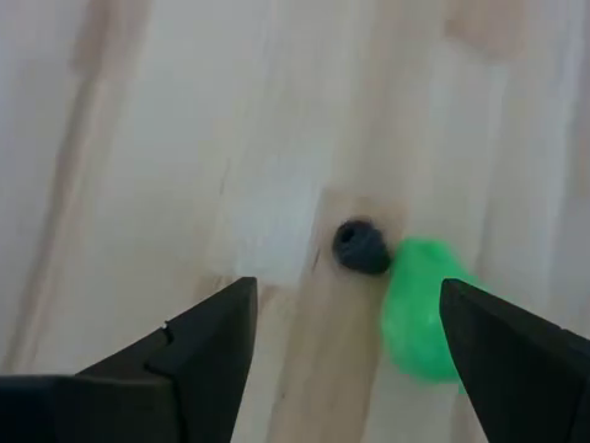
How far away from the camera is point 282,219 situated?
21.0cm

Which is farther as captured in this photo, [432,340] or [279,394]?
[279,394]

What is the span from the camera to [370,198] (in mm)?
227

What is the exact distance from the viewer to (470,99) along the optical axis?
0.854 ft

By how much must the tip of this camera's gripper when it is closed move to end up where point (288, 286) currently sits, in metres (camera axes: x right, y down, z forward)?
(-0.019, 0.013, 0.096)

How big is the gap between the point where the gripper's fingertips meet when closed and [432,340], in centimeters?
8.5

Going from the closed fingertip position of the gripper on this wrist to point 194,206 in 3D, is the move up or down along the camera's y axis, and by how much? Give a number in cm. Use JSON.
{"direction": "up", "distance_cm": 2.8}

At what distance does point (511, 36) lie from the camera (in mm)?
278

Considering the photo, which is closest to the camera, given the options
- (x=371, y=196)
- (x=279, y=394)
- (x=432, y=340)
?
(x=432, y=340)

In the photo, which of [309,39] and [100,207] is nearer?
[100,207]

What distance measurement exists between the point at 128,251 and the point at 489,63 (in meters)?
0.260

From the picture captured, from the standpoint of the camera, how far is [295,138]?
220 millimetres

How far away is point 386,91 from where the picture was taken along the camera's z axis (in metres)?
0.242

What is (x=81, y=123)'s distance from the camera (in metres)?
0.190

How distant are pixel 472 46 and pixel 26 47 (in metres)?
0.261

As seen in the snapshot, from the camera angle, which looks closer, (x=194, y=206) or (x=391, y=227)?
(x=194, y=206)

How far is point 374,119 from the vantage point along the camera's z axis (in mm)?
236

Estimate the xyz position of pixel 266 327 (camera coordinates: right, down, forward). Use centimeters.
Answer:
(-1.4, 5.3, 19.8)

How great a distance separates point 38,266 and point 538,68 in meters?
0.336

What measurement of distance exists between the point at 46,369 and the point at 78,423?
162mm

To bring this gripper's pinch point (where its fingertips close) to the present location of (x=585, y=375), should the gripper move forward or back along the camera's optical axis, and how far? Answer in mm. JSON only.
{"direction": "back", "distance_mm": 53}

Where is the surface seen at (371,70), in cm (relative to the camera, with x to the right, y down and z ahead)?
(4.7, -9.2, 24.2)

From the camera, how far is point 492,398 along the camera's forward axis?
0.079 metres

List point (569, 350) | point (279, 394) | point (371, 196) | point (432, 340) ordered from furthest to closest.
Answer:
1. point (371, 196)
2. point (279, 394)
3. point (432, 340)
4. point (569, 350)

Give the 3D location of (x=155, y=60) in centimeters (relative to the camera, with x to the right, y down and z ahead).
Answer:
(-7.0, -8.1, 20.5)

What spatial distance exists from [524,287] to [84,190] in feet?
0.843

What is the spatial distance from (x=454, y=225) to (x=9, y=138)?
235 mm
